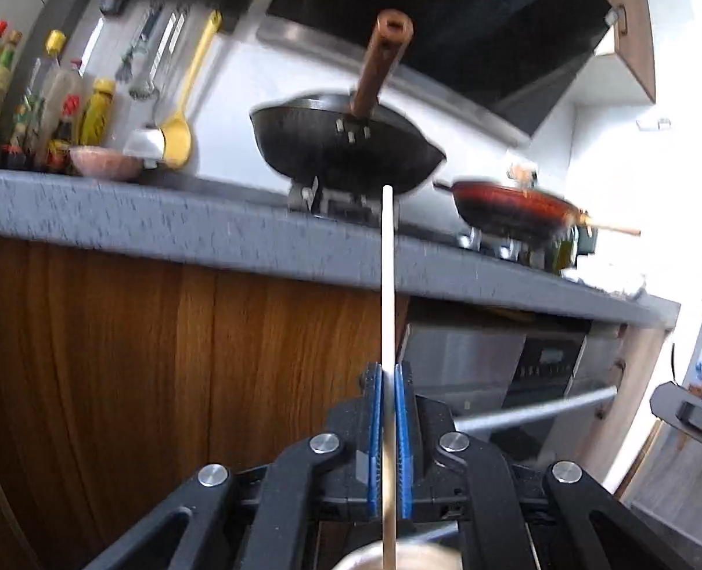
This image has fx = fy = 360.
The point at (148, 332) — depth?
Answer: The z-distance from the camera to the point at (148, 332) is 25.6 cm.
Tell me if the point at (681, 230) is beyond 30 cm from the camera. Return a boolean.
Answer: True
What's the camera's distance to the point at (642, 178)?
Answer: Along the camera's viewing axis, the point at (642, 178) is 89.2 cm out.
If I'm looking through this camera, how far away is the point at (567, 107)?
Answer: Along the camera's viewing axis, the point at (567, 107) is 113.6 cm out.
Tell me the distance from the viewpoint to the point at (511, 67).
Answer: The camera sees the point at (511, 67) at a depth of 80.2 cm.
